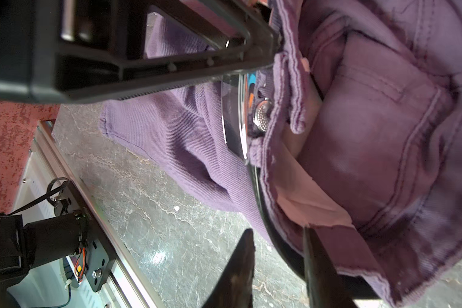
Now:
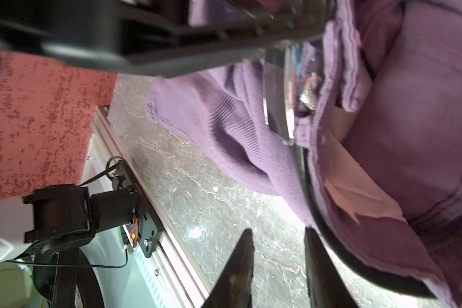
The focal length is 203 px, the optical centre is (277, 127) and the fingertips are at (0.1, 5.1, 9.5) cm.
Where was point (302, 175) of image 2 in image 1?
[257, 192]
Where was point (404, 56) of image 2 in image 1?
[345, 81]
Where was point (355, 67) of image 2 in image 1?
[300, 95]
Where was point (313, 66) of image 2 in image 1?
[265, 91]
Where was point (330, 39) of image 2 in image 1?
[277, 68]
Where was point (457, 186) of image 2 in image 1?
[392, 193]
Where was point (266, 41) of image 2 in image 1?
[216, 71]
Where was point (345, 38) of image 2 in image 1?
[291, 69]
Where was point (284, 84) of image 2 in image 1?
[238, 108]
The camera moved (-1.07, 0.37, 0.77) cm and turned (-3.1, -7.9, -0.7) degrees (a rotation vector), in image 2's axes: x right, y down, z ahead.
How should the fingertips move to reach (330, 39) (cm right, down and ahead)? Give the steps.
Same point in image 1: (277, 68)
Lens distortion: small
With the camera's turn undone = (277, 68) rotated by (3.1, 7.9, 0.7) degrees = (306, 55)
Parallax in x = 306 − 330 = -24 px
Pixels from centre = 306 − 277 = 29 px
Depth = (focal length × move right − pixels from centre × move ahead) ÷ parallax = (203 × (-1.07) − 29 × 0.77) ÷ (-24) = (-217.21 − 22.33) ÷ (-24) = -239.54 ÷ (-24) = 10.0 cm
Right of the camera ≈ 2.6 cm
Down from the camera ≈ -4.0 cm
Offset = (right, down, depth) − fingertips = (2.6, -4.0, 10.0) − (0.1, 5.1, 9.5) = (2.5, -9.1, 0.5) cm
Would the fingertips close on that exact spot? no
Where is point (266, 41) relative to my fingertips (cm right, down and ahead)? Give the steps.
Same point in image 1: (216, 71)
Lens distortion: small
With the camera's turn undone = (216, 71) rotated by (3.1, 7.9, 0.7) degrees = (245, 60)
Parallax in x = 245 − 266 = -21 px
Pixels from centre = 245 − 277 = -32 px
Depth = (focal length × move right − pixels from centre × move ahead) ÷ parallax = (203 × (-1.07) − (-32) × 0.77) ÷ (-21) = (-217.21 − (-24.64)) ÷ (-21) = -192.57 ÷ (-21) = 9.2 cm
Right of the camera ≈ -0.5 cm
Down from the camera ≈ -3.6 cm
Offset = (right, down, depth) − fingertips = (-0.5, -3.6, 9.2) − (0.1, 5.1, 9.5) = (-0.6, -8.7, -0.3) cm
Would the fingertips close on that exact spot? no
